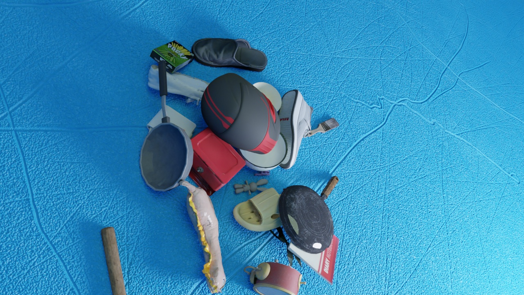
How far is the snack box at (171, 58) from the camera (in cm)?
113.5
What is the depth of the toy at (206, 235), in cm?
94.1
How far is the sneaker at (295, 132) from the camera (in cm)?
121.7
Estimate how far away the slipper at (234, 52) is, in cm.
124.2
